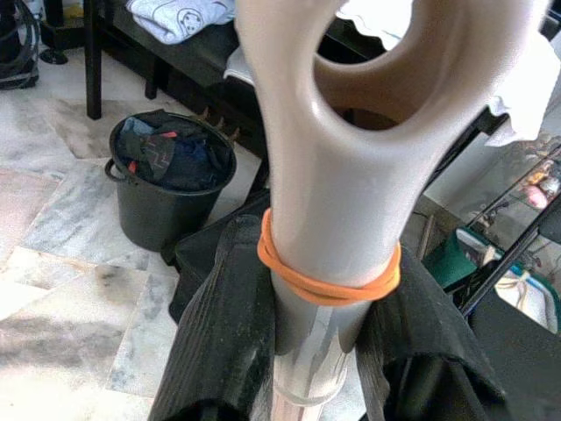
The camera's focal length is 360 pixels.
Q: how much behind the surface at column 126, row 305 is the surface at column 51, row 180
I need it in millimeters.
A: 141 mm
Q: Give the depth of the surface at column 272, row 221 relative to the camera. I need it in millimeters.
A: 61 mm
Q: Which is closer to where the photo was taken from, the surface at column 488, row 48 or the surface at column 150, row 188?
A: The surface at column 488, row 48
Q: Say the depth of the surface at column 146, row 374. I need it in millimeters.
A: 778 mm
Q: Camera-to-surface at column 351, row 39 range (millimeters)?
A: 730 mm
